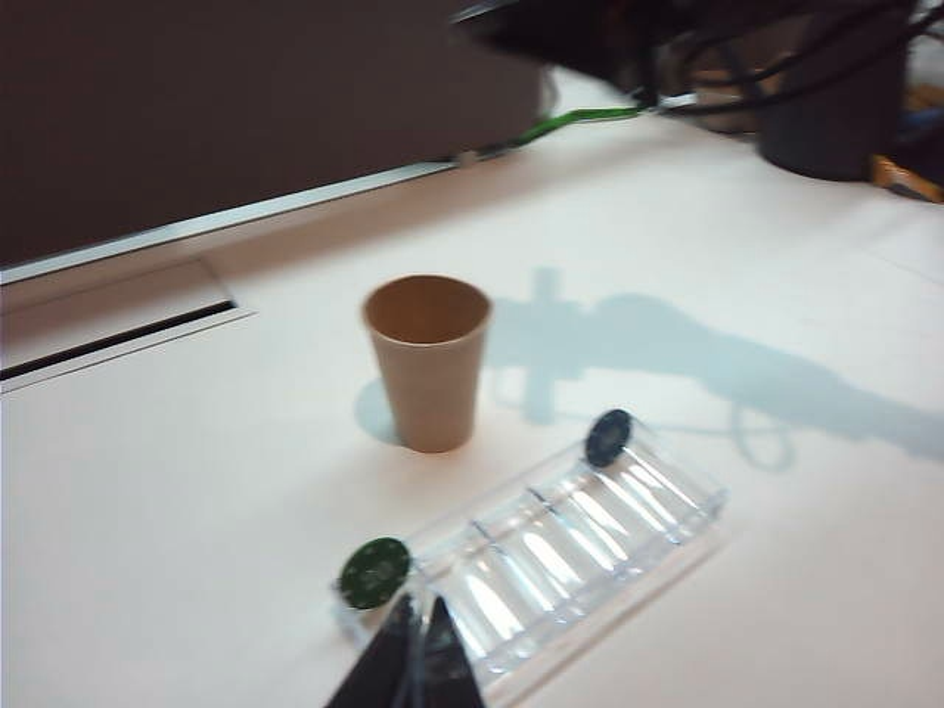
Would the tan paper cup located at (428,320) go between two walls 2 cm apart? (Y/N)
N

